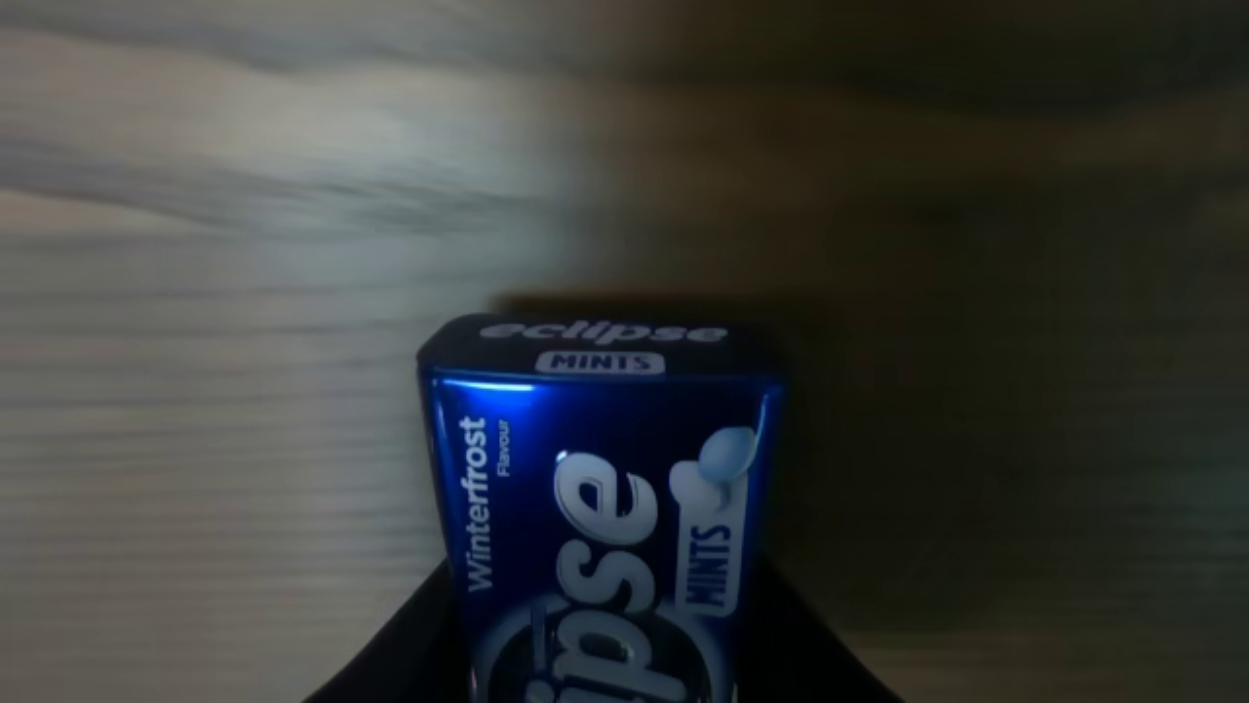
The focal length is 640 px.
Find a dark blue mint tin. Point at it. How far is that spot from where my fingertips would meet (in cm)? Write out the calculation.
Where the fingertips would meet: at (622, 554), depth ≈ 9.9 cm
Dark blue mint tin: at (600, 418), depth ≈ 6.2 cm
Forward = object depth − fingertip depth = 6.2 − 9.9 = -3.7 cm
Right of the fingertips ≈ -0.2 cm
Down from the fingertips ≈ -2.5 cm
Straight-line distance = √(forward² + right² + down²) = √((-3.7)² + (-0.2)² + (-2.5)²) = 4.5 cm
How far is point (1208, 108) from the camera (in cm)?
8.5
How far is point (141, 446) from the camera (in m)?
0.099
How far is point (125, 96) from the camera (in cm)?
8.3
